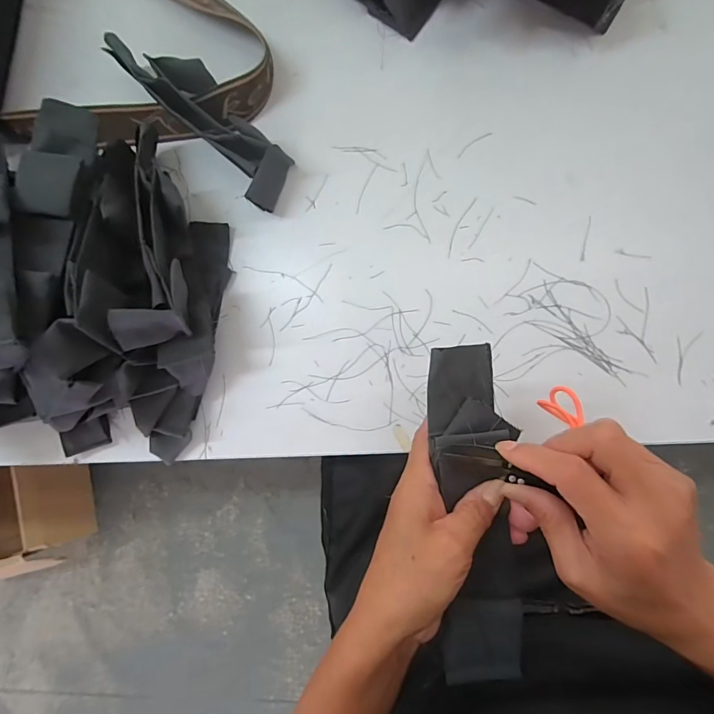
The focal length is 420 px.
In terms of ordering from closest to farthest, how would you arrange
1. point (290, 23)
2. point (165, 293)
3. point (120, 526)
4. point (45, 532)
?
point (165, 293), point (290, 23), point (45, 532), point (120, 526)

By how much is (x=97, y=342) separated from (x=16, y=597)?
1.639m

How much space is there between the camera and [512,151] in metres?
0.364

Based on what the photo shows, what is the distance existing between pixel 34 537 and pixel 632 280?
1.494 m

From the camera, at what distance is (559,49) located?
0.358 meters

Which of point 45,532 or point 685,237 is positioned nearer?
point 685,237

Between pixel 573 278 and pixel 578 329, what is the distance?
0.044 metres

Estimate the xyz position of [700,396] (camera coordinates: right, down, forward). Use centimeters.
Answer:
(27.8, 3.2, 33.7)

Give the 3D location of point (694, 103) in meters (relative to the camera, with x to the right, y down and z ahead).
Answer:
(0.276, -0.208, 0.341)

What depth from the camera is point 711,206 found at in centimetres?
34.2

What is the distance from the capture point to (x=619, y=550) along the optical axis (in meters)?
0.183

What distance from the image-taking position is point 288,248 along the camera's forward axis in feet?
1.284

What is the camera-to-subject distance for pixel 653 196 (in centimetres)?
34.5

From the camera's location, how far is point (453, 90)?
1.220 ft

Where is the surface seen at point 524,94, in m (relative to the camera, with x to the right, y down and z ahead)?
(0.146, -0.229, 0.363)

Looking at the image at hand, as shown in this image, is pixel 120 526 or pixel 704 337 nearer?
pixel 704 337

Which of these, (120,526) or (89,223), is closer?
(89,223)

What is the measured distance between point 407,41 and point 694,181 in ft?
0.895

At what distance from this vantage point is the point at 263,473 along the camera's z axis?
4.026 ft

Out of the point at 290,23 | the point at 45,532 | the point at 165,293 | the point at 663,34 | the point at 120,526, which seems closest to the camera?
the point at 165,293

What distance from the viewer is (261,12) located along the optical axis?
0.402 m

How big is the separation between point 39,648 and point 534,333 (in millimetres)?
1906

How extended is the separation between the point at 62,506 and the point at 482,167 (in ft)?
4.708
